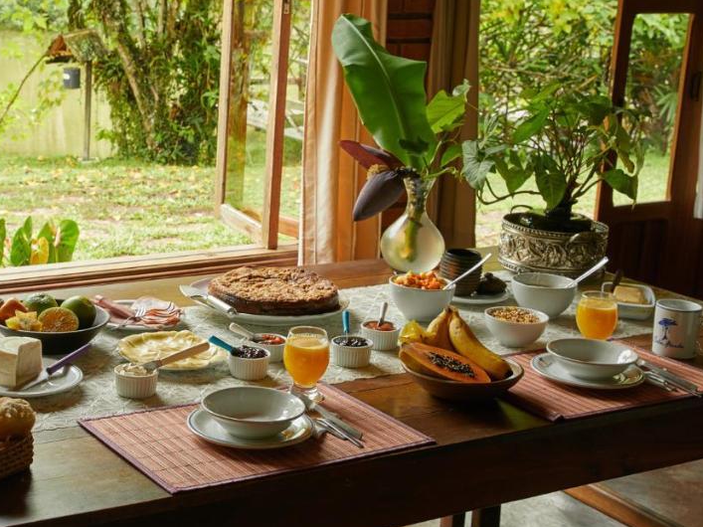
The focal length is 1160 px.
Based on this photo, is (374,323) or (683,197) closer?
(374,323)

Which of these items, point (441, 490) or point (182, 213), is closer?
point (441, 490)

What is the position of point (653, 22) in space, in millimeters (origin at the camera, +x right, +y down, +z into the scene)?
(1127, -904, 4446)

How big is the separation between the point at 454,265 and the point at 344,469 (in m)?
1.02

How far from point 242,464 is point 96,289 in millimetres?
937

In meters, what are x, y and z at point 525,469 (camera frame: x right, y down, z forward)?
(0.28, 0.33, 1.91)

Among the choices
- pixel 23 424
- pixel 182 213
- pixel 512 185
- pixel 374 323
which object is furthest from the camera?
pixel 182 213

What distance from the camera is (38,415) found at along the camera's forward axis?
5.71 ft

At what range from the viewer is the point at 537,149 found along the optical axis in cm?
272

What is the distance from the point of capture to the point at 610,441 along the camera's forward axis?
2024 millimetres

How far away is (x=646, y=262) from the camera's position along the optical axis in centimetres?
445

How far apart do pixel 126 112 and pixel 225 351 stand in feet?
18.9

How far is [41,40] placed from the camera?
740 cm

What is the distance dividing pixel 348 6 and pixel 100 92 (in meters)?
4.55

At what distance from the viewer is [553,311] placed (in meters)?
2.43

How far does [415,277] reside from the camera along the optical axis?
2372 mm

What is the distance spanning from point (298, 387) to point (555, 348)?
480 mm

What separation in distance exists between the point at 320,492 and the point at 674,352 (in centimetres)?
85

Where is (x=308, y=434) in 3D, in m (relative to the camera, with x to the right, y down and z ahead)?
(-0.06, 0.25, 1.69)

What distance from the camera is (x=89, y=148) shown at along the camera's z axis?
25.2 ft

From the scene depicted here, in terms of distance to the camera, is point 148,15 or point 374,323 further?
point 148,15

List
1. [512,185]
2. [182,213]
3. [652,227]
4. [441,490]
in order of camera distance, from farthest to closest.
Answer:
[182,213] > [652,227] > [512,185] > [441,490]

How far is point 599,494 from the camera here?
9.73 ft
